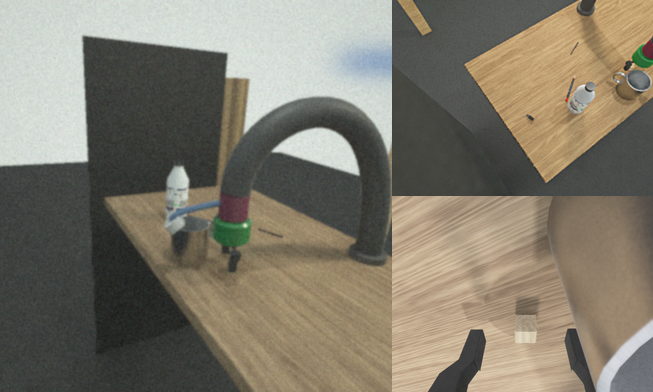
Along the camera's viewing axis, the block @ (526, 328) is 14.1 cm out.
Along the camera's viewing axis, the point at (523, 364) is 22.2 cm out.
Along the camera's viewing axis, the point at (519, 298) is 14.2 cm out.
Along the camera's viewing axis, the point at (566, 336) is 13.3 cm out.
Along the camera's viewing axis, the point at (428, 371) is 23.6 cm out.
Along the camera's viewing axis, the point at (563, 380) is 25.9 cm out.
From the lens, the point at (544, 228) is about 10.2 cm away.
